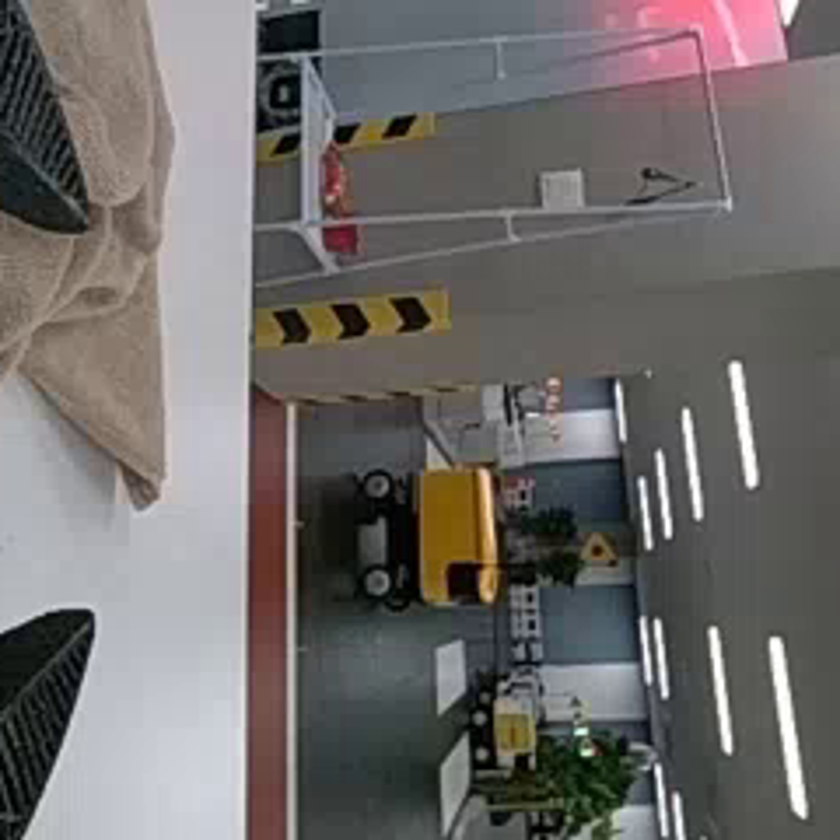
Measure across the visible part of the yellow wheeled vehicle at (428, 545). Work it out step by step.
Actual span ≈ 72.8 cm
Opposite edges: (428, 470), (428, 603)
Apparent span = 603 − 470 = 133 px
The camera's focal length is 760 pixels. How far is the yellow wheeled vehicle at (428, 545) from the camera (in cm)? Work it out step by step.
Distance = focal length × actual span ÷ apparent span = 760 × 72.8 ÷ 133 = 416.0 cm
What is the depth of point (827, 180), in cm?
210.4
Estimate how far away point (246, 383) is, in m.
0.659
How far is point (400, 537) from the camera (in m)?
4.316
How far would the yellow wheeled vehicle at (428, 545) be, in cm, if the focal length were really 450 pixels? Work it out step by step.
Distance = focal length × actual span ÷ apparent span = 450 × 72.8 ÷ 133 = 246.3 cm
